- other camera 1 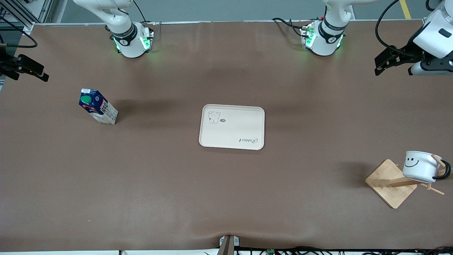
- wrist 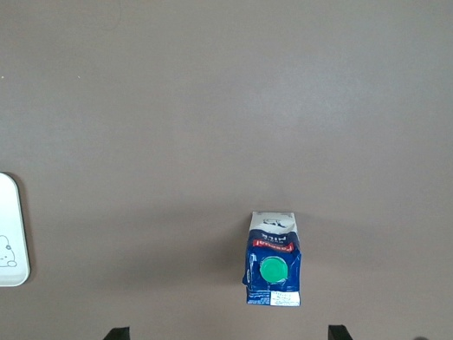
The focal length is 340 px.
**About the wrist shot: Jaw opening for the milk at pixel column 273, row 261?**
About 7.3 centimeters.

